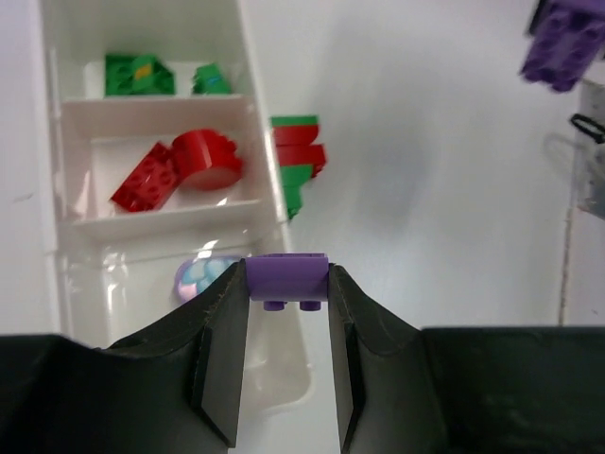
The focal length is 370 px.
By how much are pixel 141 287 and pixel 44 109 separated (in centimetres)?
14.4

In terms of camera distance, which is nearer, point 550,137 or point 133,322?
point 133,322

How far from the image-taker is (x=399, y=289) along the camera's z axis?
36.6cm

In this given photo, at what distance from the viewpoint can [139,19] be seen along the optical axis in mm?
312

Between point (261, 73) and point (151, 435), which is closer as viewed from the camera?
point (151, 435)

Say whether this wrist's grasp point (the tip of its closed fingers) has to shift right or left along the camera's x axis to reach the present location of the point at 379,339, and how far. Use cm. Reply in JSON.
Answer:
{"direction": "right", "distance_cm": 2.2}

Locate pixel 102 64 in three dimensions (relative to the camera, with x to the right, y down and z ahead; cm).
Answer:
(-18.2, -14.5, 32.7)

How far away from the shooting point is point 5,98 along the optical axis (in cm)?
30.2

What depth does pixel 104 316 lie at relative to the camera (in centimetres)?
28.4

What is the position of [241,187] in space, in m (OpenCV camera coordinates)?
(-0.058, -0.035, 0.333)

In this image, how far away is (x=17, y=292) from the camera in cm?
27.5

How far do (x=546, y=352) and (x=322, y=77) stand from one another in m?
0.404

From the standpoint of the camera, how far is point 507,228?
424 millimetres

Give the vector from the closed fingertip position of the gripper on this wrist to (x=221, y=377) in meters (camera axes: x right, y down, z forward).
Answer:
(-0.015, 0.021, -0.053)

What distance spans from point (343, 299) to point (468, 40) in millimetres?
497

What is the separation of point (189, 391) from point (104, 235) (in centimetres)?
24.2

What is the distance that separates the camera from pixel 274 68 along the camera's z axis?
1.258ft

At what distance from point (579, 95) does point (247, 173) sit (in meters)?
0.497

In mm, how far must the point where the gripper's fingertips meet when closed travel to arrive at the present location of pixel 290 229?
200

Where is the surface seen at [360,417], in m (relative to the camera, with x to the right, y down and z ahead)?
(0.011, 0.037, 0.072)

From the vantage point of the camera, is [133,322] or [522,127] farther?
[522,127]

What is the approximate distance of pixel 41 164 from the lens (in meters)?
0.217

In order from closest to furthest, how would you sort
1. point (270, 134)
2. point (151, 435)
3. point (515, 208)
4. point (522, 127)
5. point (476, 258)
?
point (151, 435) < point (270, 134) < point (476, 258) < point (515, 208) < point (522, 127)

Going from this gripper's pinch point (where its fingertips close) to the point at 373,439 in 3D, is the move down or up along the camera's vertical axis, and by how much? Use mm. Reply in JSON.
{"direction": "down", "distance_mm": 20}

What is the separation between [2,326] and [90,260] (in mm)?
80

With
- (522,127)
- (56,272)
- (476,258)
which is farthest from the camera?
(522,127)

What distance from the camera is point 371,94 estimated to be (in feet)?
1.349
